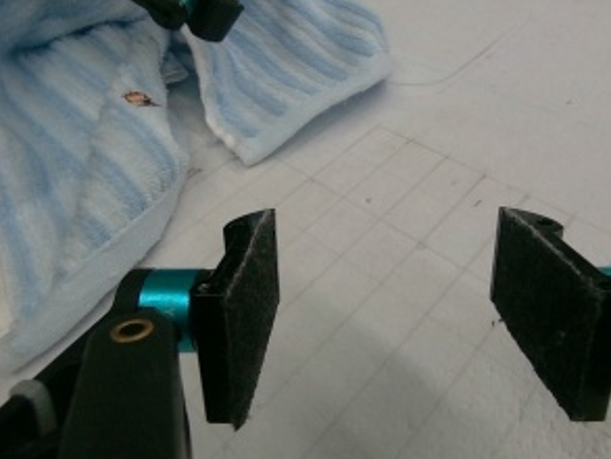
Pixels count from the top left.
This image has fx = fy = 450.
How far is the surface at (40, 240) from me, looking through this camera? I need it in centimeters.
about 19.4 centimeters
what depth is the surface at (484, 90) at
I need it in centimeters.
about 22.8 centimeters
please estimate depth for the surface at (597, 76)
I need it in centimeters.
about 22.5 centimeters
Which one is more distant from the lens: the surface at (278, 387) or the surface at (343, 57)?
the surface at (343, 57)
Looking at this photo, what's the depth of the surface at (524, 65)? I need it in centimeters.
about 23.9 centimeters
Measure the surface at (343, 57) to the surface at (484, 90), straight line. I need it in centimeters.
about 7.6 centimeters
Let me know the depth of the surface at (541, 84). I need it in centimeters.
about 22.7 centimeters
